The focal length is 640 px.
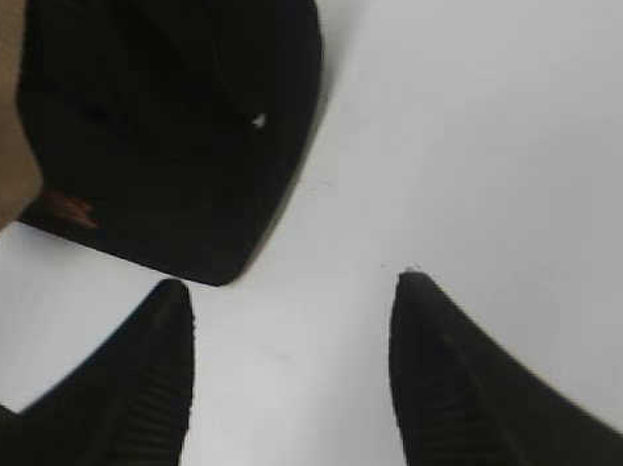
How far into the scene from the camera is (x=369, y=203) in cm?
36.6

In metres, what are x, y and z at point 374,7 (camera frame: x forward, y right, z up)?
(0.409, 0.041, 0.145)

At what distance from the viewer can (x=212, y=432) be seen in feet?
1.099

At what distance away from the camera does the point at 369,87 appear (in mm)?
390

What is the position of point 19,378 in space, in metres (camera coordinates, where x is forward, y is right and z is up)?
(0.354, -0.158, -0.078)

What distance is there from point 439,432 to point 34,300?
0.324m

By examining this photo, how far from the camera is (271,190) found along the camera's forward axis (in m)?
0.359

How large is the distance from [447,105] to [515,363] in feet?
1.015

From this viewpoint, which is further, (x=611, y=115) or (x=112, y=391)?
(x=611, y=115)

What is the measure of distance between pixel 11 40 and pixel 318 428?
22.5 cm

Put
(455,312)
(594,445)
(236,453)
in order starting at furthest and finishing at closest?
1. (236,453)
2. (455,312)
3. (594,445)

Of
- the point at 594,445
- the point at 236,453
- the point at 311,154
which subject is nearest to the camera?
the point at 594,445

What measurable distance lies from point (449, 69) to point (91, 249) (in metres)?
0.238

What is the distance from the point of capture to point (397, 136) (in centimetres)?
37.7

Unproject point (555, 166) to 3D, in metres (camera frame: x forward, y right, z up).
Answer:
(0.362, 0.135, 0.037)

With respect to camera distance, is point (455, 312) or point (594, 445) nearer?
point (594, 445)

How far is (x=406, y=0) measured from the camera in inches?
16.06

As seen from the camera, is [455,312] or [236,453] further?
[236,453]

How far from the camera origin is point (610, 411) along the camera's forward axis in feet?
1.048

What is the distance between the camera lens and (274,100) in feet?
1.103

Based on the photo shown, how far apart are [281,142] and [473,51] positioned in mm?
136

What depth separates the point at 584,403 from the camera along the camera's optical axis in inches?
12.66
